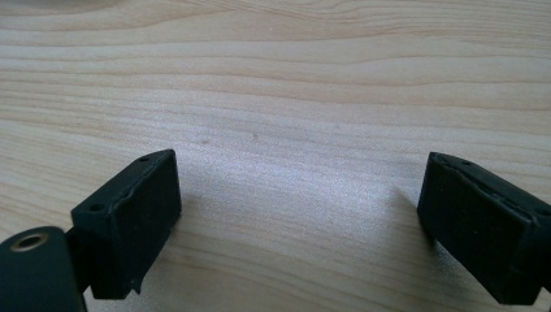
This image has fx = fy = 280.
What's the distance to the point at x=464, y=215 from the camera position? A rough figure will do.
Close to 0.07 m.
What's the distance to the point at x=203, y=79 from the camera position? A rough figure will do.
Close to 0.13 m.
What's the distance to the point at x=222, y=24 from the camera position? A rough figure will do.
Close to 0.14 m.
